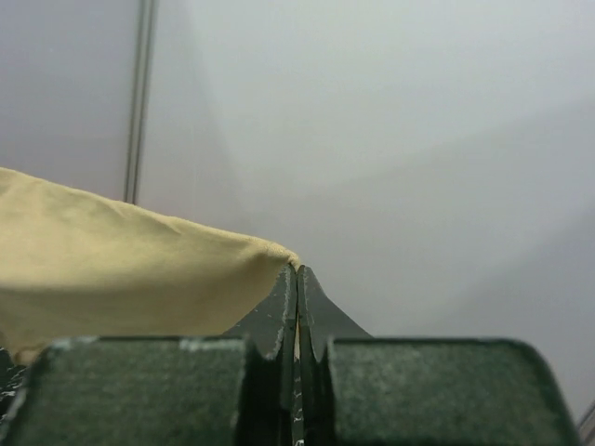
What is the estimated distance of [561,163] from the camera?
0.606 m

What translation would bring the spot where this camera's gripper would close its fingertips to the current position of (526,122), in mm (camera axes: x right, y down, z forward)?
(386, -198, 465)

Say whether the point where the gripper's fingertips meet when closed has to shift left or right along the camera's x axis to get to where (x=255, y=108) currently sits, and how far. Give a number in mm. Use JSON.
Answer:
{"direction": "left", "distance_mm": 104}

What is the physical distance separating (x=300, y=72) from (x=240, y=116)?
0.182 metres

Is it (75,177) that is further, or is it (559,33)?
(75,177)

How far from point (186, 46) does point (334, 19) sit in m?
0.386

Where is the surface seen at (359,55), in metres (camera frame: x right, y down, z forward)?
(0.114, -0.338, 0.712)

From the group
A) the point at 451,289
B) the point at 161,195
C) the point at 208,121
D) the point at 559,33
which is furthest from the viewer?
the point at 161,195

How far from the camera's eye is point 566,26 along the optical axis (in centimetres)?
56.4

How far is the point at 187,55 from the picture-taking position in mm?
888

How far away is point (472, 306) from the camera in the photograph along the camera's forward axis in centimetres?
72.0

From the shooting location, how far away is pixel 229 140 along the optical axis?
0.890 meters

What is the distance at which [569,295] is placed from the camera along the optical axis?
64.2 centimetres

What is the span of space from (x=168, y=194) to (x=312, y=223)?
1.465ft

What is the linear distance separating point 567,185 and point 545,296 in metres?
0.205

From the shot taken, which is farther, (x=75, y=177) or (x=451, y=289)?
(x=75, y=177)

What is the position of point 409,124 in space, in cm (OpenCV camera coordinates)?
(20.9, -19.7, 70.0)

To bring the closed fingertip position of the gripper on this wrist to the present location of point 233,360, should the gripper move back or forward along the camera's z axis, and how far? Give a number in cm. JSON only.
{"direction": "back", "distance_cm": 11.6}

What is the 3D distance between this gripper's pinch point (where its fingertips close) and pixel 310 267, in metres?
0.723

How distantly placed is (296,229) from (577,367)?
61.2 cm

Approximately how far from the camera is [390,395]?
1.22 inches

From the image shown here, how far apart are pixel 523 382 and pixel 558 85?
72.3 centimetres

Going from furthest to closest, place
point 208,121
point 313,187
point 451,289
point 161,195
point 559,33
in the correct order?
point 161,195 > point 208,121 > point 313,187 > point 451,289 > point 559,33

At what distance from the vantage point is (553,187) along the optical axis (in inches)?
24.31

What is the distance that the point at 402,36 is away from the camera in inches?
26.41

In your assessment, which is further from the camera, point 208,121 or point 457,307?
point 208,121

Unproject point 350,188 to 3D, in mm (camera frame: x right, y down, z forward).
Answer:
(106, -83, 780)
